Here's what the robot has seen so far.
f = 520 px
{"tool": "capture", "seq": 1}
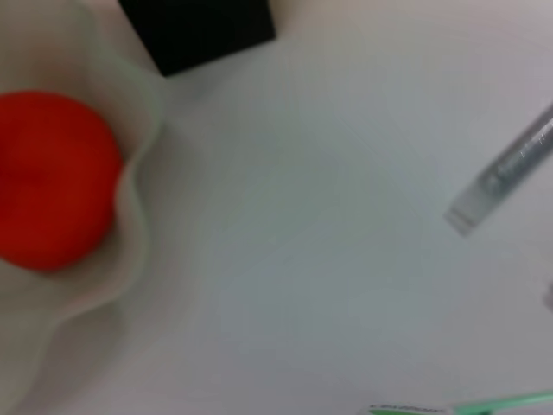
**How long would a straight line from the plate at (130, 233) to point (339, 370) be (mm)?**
Best guess: 117 mm.

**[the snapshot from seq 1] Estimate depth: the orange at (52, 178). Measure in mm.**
About 236 mm from the camera.

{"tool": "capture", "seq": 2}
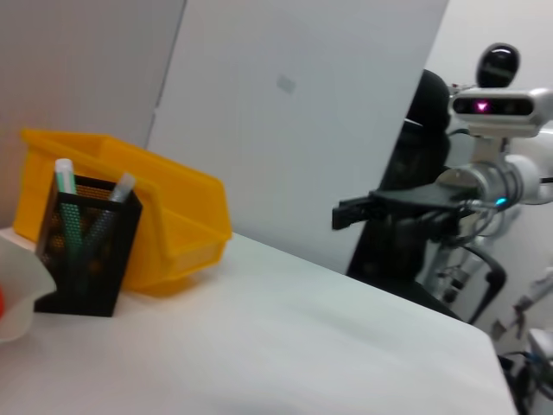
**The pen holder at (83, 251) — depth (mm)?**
453 mm.

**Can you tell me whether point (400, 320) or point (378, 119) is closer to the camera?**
Should be point (400, 320).

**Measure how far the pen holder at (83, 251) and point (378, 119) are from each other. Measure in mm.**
They're about 555 mm apart.

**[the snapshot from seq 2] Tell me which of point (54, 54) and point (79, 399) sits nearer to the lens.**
That would be point (79, 399).

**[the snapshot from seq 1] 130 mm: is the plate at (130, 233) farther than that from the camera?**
Yes

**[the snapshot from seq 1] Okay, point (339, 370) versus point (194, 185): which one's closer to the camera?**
It's point (339, 370).

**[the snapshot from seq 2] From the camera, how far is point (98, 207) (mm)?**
About 446 mm from the camera.

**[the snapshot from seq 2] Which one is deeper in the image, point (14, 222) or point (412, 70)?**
The more distant is point (412, 70).

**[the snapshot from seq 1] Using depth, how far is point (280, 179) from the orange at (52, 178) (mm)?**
Estimated: 112 mm.

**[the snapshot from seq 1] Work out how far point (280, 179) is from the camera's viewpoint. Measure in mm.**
Maybe 283 mm.

